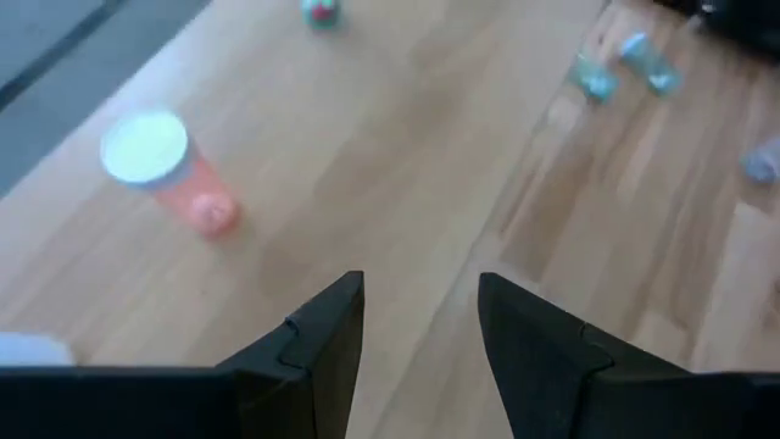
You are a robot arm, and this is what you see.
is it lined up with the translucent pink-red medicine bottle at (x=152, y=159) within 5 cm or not No.
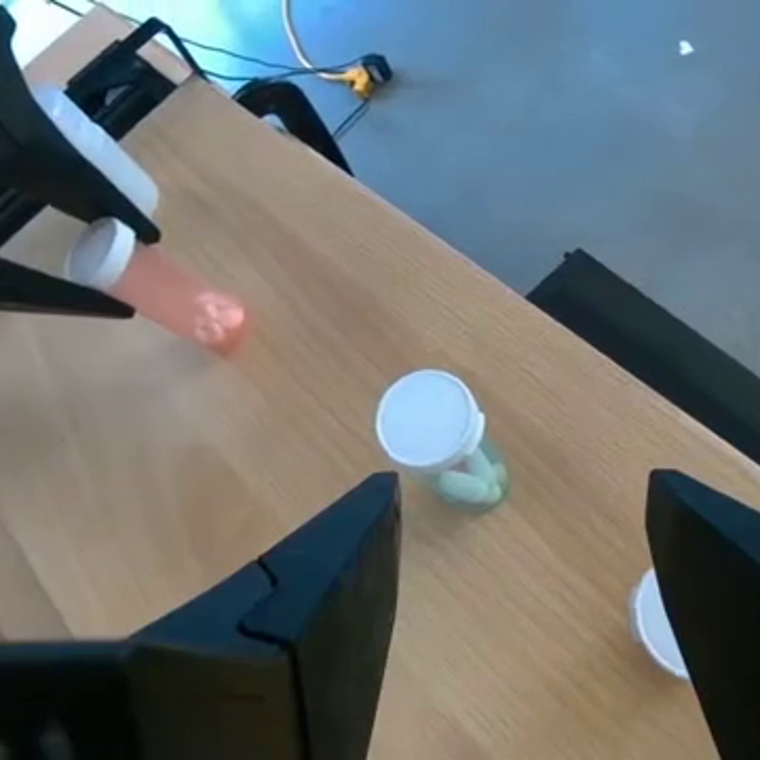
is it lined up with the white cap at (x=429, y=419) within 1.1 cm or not No.
